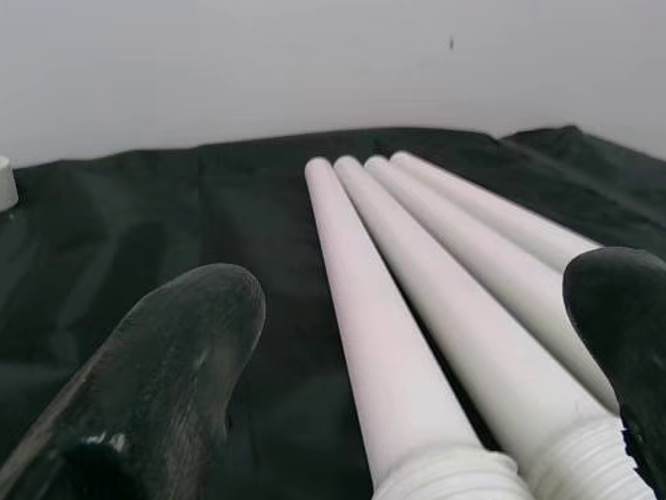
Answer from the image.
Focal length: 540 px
Which of the surface at column 271, row 484 and the surface at column 408, row 484 is at the front, depth-wise? Answer: The surface at column 408, row 484.
Find out if the surface at column 580, row 423 is farther than 8.1 in from the camera
Write 1 for yes and 0 for no. Answer: 0
In this picture, how far from the camera is the surface at column 123, row 396 (inches)? Answer: Roughly 2.4 in.
From the camera, how far is the surface at column 220, row 63 (inches)? Answer: Roughly 19.6 in.
Let me know the depth of the surface at column 562, row 210. In inches, please. Answer: Roughly 15.2 in.
What is the distance between the camera and the surface at column 103, row 170 (inches)? Answer: Roughly 18.1 in.
How far is the surface at column 562, row 210 from the surface at column 103, row 170 (inches)? Answer: Roughly 14.6 in.
